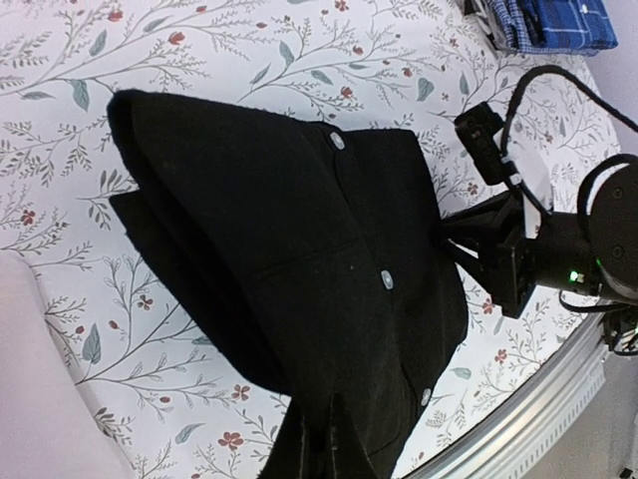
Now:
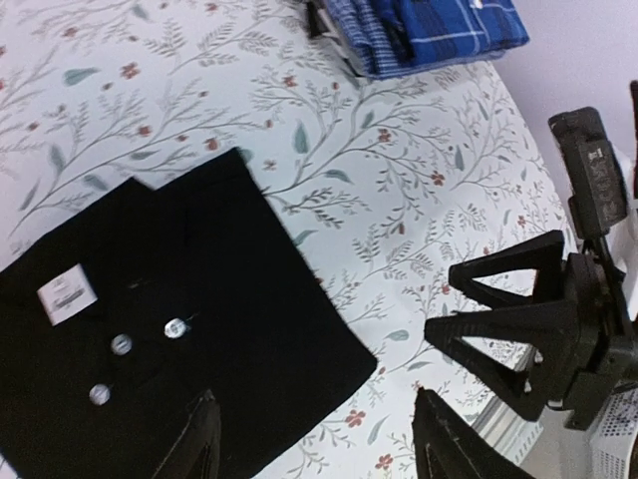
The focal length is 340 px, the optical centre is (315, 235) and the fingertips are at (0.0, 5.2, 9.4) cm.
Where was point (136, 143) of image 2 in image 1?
[352, 57]
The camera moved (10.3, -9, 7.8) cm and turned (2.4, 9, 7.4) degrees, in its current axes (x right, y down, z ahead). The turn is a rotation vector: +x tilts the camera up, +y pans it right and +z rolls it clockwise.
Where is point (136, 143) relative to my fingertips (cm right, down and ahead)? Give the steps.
In image 1: (352, 57)
Lens distortion: too large to triangulate
Depth by eye ≈ 22.8 cm
Right of the camera ≈ -13.7 cm
Down from the camera ≈ -7.0 cm
From the fingertips = (right, down, depth) - fingertips = (-13.7, -7.0, 22.8) - (0.0, 5.2, 9.4) = (-13.7, -12.2, 13.4) cm
Between the fingers? no
